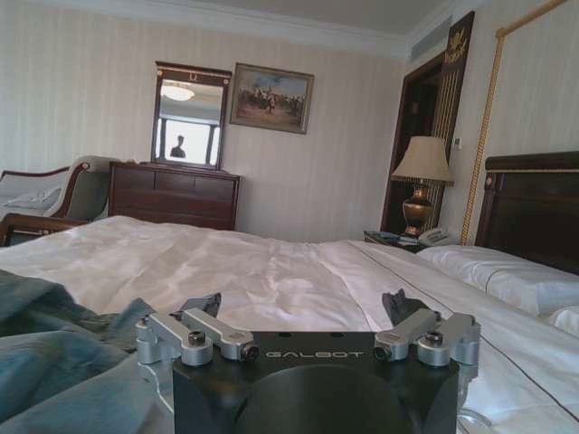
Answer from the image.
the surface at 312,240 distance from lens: 386 cm
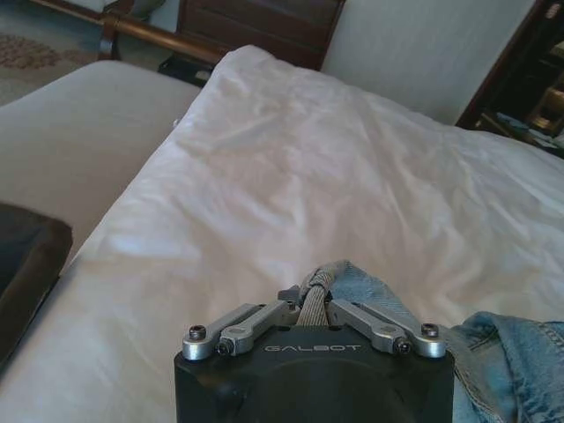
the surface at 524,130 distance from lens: 208 cm
